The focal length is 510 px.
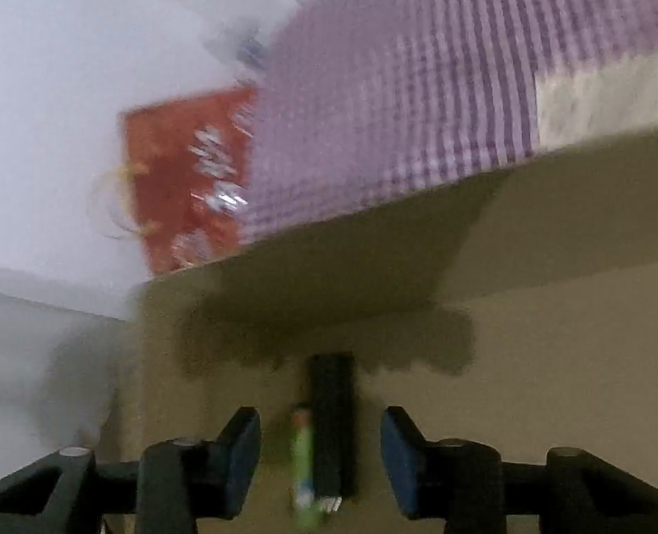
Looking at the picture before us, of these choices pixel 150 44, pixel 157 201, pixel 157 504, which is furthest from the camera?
pixel 150 44

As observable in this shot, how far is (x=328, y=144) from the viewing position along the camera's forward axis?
0.342m

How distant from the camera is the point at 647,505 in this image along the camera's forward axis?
63 mm

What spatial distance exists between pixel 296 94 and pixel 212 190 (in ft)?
1.269

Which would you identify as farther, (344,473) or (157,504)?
(344,473)

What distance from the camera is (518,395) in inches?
9.15

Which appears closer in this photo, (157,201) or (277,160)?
(277,160)

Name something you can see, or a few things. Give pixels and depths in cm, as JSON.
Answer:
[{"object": "black stick", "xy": [331, 434], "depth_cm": 26.6}, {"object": "box", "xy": [605, 378], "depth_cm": 20.8}, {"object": "green tube", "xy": [303, 475], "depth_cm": 26.5}]

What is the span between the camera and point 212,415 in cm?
25.2

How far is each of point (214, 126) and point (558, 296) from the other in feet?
2.214

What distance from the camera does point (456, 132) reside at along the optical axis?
0.282m

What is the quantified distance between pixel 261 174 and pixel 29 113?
0.541 meters

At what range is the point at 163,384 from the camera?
0.233 m

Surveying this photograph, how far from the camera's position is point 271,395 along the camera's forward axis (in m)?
0.287

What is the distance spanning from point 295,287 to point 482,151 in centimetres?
12.4

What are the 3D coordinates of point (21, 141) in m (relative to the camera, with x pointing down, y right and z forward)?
(-0.195, -0.460, 0.673)

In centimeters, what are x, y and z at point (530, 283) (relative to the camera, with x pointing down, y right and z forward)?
(0.7, 9.4, 23.3)

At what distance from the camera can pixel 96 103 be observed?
78.9 cm
